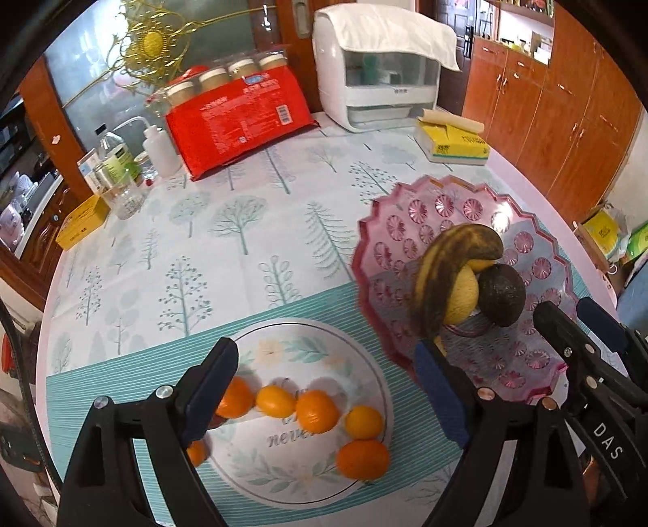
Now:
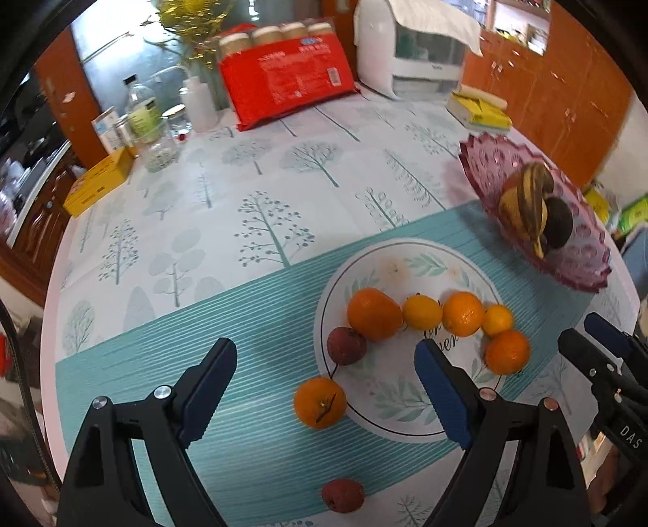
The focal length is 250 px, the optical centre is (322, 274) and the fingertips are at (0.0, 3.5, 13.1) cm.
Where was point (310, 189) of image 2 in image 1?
[222, 257]
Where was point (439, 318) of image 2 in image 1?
[290, 410]
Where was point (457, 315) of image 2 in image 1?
[300, 415]
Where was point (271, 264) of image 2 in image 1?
[177, 332]
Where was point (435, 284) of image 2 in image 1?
[308, 371]
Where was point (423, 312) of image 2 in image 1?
[274, 403]
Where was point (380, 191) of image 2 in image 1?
[285, 259]
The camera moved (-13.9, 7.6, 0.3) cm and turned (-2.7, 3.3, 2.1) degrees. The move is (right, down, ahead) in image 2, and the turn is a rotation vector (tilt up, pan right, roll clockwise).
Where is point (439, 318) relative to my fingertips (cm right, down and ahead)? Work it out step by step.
In image 1: (290, 410)
Lens distortion: too large to triangulate
Depth by eye ≈ 19.7 cm
Right of the camera ≈ 10.1 cm
Down from the camera ≈ 3.8 cm
Offset = (right, down, depth) − fingertips = (10.1, 3.8, 19.7) − (0.0, 3.5, 13.1) = (10.1, 0.3, 6.6) cm
Would closing now pinch that exact spot? no
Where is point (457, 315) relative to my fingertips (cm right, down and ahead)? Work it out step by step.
In image 1: (300, 415)
Lens distortion: too large to triangulate
Depth by eye ≈ 18.7 cm
Right of the camera ≈ 11.4 cm
Down from the camera ≈ 3.4 cm
Offset = (right, down, depth) − fingertips = (11.4, 3.4, 18.7) − (0.0, 3.5, 13.1) = (11.4, -0.1, 5.6) cm
Would closing now pinch that exact spot? no
